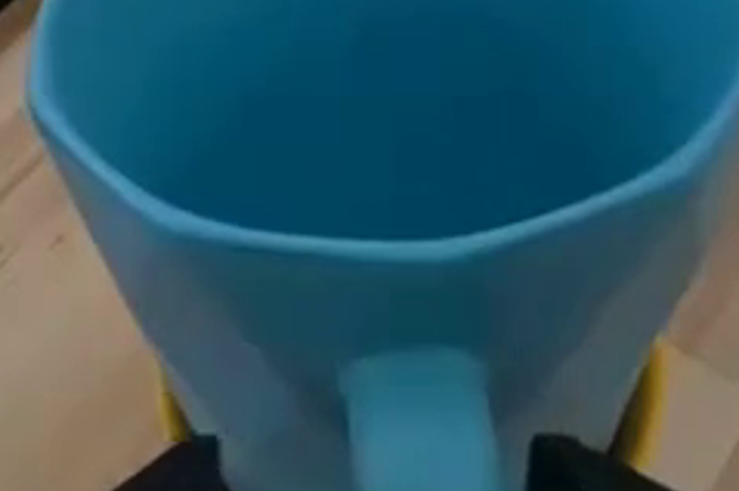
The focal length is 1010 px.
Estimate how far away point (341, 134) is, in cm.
16.9
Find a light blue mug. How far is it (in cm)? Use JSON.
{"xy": [409, 32], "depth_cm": 15.8}
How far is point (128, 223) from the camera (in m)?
0.10
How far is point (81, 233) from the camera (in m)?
0.32
